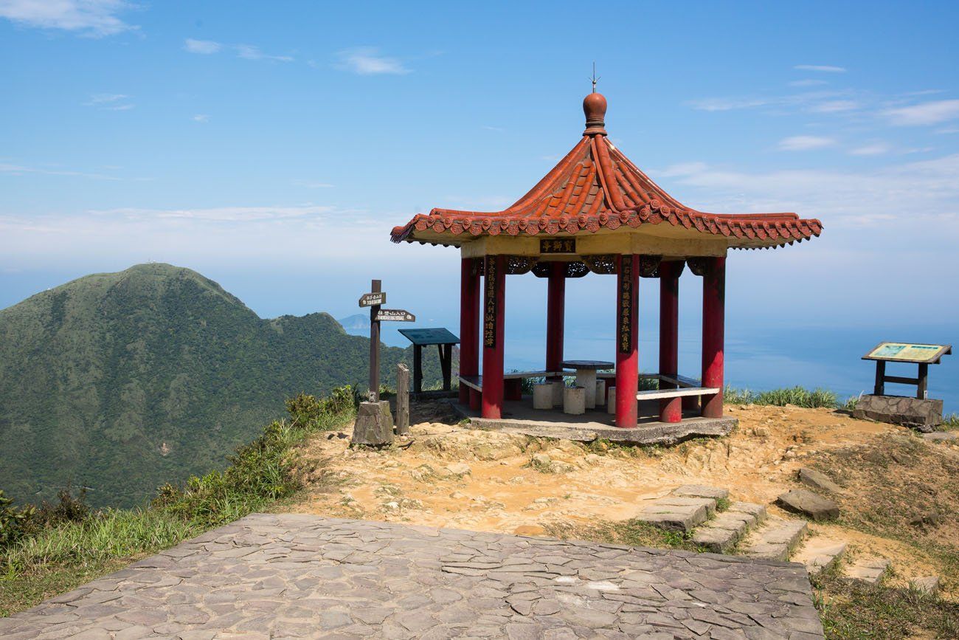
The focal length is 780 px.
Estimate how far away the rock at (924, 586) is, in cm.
759.8
